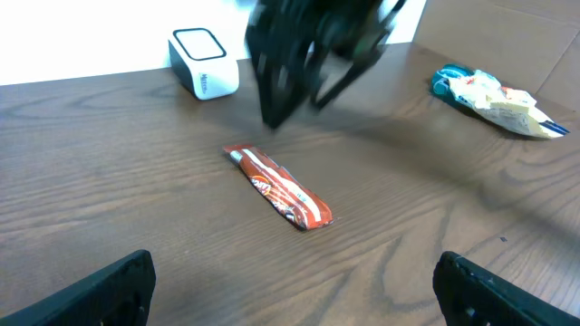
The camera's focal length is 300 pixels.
forward distance from the fingertips along the gripper's axis to the red packet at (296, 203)	204 millimeters
sideways offset of the red packet from fingertips	right 5 millimeters
